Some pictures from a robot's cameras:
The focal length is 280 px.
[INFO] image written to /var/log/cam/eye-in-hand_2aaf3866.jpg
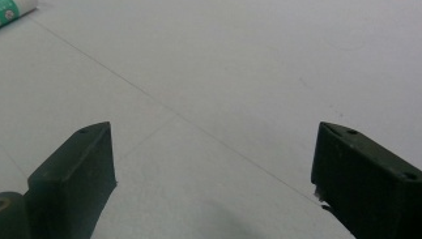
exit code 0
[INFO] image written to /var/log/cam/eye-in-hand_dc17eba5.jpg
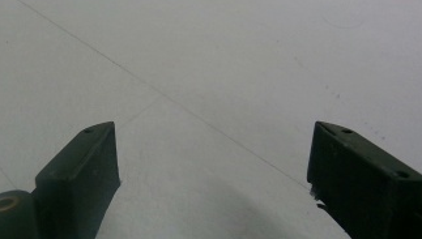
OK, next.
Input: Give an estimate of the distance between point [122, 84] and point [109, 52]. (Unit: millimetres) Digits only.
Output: 36
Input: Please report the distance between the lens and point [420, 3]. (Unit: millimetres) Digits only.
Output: 275
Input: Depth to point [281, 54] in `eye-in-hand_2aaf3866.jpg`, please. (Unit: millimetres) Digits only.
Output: 246
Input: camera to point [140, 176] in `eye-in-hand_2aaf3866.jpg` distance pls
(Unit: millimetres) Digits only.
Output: 156
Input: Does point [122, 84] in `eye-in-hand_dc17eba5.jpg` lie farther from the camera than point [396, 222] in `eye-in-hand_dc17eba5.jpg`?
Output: yes
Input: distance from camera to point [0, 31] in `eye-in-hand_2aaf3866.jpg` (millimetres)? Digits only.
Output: 250
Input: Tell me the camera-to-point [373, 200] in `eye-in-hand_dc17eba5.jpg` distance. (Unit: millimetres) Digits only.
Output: 74
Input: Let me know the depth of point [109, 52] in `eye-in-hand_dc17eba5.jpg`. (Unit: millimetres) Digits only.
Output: 199
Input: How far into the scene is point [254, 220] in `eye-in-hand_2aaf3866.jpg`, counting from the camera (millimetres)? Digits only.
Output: 144
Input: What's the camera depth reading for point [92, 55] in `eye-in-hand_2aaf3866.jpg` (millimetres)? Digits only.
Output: 231
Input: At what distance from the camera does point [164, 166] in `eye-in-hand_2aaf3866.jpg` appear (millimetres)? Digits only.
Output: 162
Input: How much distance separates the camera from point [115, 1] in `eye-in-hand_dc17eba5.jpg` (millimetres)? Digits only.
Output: 245
